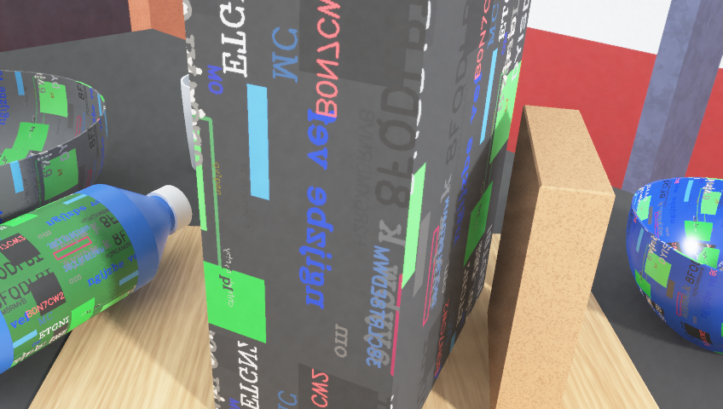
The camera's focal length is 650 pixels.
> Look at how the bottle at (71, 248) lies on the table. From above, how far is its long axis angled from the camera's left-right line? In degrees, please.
59°
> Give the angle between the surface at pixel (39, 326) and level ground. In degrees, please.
85°
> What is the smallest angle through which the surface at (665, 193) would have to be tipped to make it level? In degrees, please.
86°
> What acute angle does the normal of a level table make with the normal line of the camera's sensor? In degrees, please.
62°
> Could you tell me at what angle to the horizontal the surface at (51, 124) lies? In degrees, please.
66°
